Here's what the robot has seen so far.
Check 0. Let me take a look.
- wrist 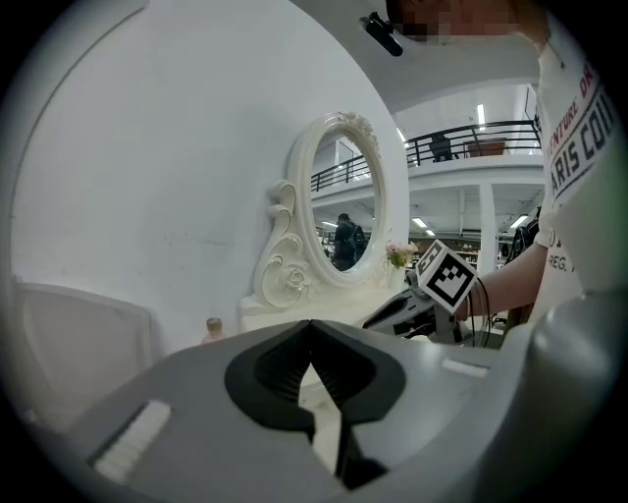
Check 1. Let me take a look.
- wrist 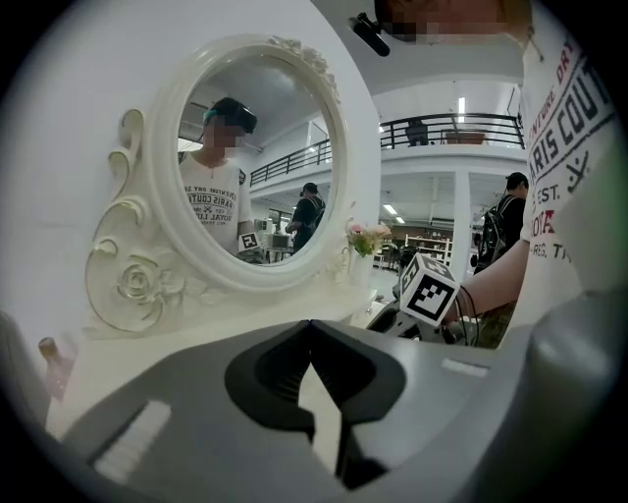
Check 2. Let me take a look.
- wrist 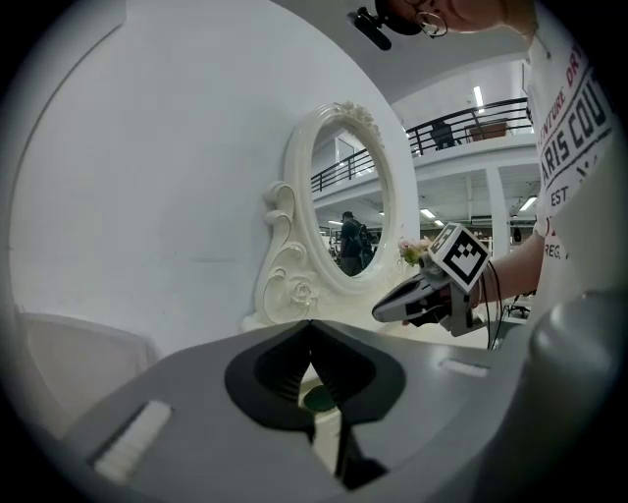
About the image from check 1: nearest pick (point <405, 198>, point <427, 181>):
Point <427, 181>
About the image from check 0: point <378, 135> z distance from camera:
67.7 cm
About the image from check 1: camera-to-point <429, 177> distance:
216.8 cm
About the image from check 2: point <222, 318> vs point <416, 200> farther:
Point <416, 200>
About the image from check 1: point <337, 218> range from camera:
47.1 cm
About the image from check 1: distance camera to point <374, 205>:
80.6 cm
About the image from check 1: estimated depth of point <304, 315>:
31.4 cm
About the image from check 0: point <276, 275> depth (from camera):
34.4 cm
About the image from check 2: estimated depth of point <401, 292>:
23.7 cm
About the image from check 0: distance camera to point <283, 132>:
35.8 cm
